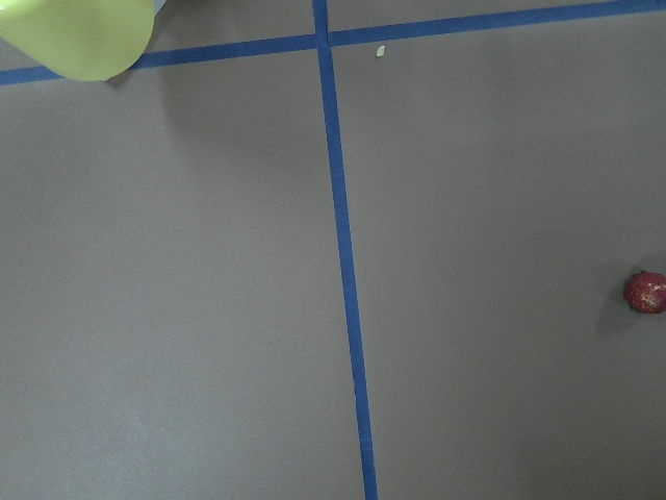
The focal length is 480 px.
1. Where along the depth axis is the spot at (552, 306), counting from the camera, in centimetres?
36.5
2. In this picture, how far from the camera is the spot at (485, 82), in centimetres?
34.2
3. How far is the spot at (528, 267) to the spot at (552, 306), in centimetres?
3.6
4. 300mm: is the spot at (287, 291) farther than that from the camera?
yep
